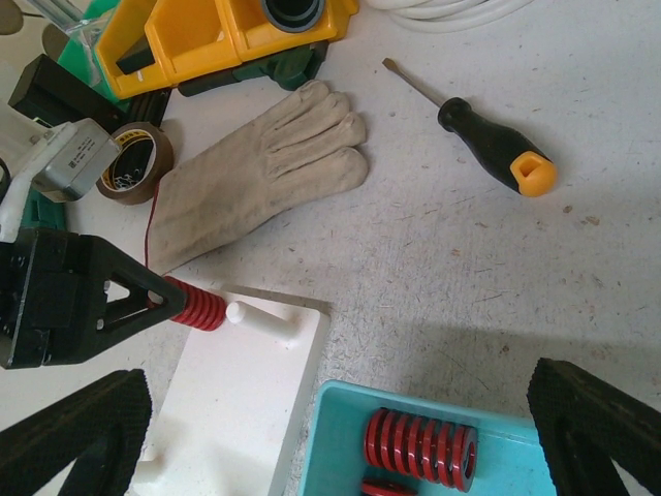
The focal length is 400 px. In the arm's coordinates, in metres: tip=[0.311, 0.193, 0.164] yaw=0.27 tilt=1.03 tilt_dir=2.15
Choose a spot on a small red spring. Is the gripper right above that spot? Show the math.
Small red spring: at (202, 314)
Where the gripper would land: (435, 417)
Offset right in the picture ~ -0.169 m
Offset up in the picture ~ 0.078 m
Picture right, in the arm's axes = (cos(yaw), sin(yaw)) = (cos(0.27), sin(0.27)) = (0.964, 0.267)
Picture up, in the arm's axes = (-sin(yaw), cos(yaw)) = (-0.267, 0.964)
Move = offset right * picture right + offset up * picture up = -0.169 * (0.964, 0.267) + 0.078 * (-0.267, 0.964) = (-0.184, 0.030) m
Goal = tip + move = (0.311, 0.193) + (-0.184, 0.030) = (0.127, 0.223) m
Distance to move = sqrt((-0.184)**2 + 0.030**2) = 0.186 m
Lined up (within 0.02 m)? 0.186 >= 0.02, so no
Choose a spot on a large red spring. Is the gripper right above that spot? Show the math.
Large red spring: at (426, 448)
Where the gripper would land: (435, 417)
Offset right in the picture ~ -0.015 m
Offset up in the picture ~ -0.012 m
Picture right, in the arm's axes = (cos(yaw), sin(yaw)) = (cos(0.27), sin(0.27)) = (0.964, 0.267)
Picture up, in the arm's axes = (-sin(yaw), cos(yaw)) = (-0.267, 0.964)
Move = offset right * picture right + offset up * picture up = -0.015 * (0.964, 0.267) + (-0.012) * (-0.267, 0.964) = (-0.011, -0.016) m
Goal = tip + move = (0.311, 0.193) + (-0.011, -0.016) = (0.300, 0.177) m
Distance to move = sqrt((-0.011)**2 + (-0.016)**2) = 0.019 m
Lined up (within 0.02 m)? 0.019 < 0.02, so yes
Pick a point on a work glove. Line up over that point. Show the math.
Work glove: at (292, 157)
Where the gripper would land: (435, 417)
Offset right in the picture ~ -0.105 m
Offset up in the picture ~ 0.209 m
Picture right, in the arm's axes = (cos(yaw), sin(yaw)) = (cos(0.27), sin(0.27)) = (0.964, 0.267)
Picture up, in the arm's axes = (-sin(yaw), cos(yaw)) = (-0.267, 0.964)
Move = offset right * picture right + offset up * picture up = -0.105 * (0.964, 0.267) + 0.209 * (-0.267, 0.964) = (-0.157, 0.173) m
Goal = tip + move = (0.311, 0.193) + (-0.157, 0.173) = (0.154, 0.366) m
Distance to move = sqrt((-0.157)**2 + 0.173**2) = 0.234 m
Lined up to begin with (within 0.02 m)? 0.234 >= 0.02, so no
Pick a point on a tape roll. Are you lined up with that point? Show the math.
Tape roll: at (134, 186)
Where the gripper would land: (435, 417)
Offset right in the picture ~ -0.318 m
Offset up in the picture ~ 0.254 m
Picture right, in the arm's axes = (cos(yaw), sin(yaw)) = (cos(0.27), sin(0.27)) = (0.964, 0.267)
Picture up, in the arm's axes = (-sin(yaw), cos(yaw)) = (-0.267, 0.964)
Move = offset right * picture right + offset up * picture up = -0.318 * (0.964, 0.267) + 0.254 * (-0.267, 0.964) = (-0.374, 0.160) m
Goal = tip + move = (0.311, 0.193) + (-0.374, 0.160) = (-0.063, 0.353) m
Distance to move = sqrt((-0.374)**2 + 0.160**2) = 0.407 m
Lined up (within 0.02 m)? 0.407 >= 0.02, so no
